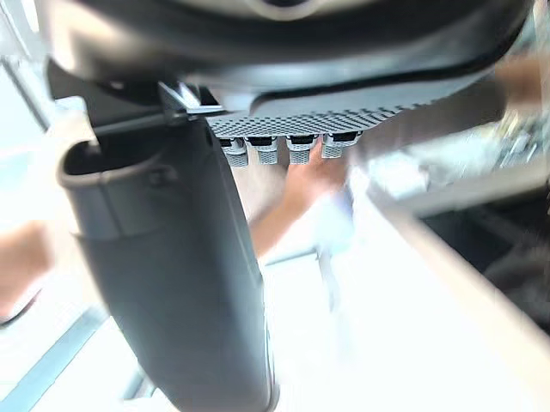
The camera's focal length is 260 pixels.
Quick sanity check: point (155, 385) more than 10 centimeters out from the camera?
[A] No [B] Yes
A
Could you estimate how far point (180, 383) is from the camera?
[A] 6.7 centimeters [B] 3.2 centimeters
A
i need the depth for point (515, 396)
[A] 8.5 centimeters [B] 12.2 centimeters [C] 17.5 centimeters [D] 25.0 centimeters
C
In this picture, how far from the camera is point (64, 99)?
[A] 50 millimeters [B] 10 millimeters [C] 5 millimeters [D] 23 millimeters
A
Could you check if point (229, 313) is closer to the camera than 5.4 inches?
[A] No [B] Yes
B
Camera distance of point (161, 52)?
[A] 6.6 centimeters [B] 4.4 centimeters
B
